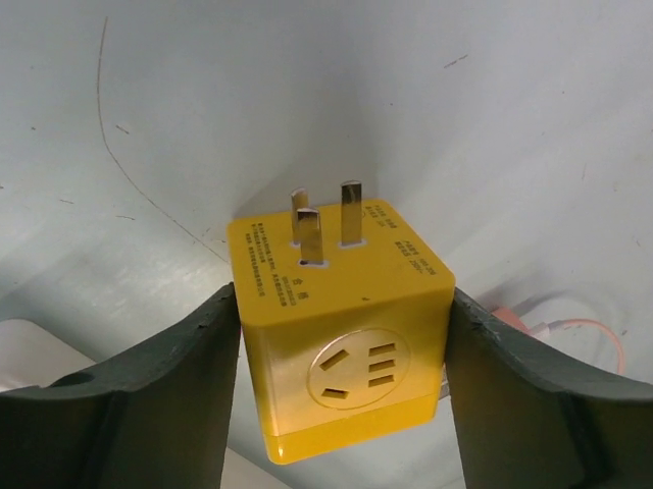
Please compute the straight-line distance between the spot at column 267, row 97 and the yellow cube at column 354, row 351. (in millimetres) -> The distance is about 83 millimetres.
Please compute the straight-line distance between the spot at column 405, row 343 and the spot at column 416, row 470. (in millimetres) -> The distance is about 195 millimetres.
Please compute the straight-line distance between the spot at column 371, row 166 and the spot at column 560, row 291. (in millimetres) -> The distance is about 143 millimetres.
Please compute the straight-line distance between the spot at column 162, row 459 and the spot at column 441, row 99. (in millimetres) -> The distance is about 139 millimetres.
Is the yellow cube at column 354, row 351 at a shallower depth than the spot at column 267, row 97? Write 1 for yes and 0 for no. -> 1
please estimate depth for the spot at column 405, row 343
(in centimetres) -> About 12 centimetres from the camera.
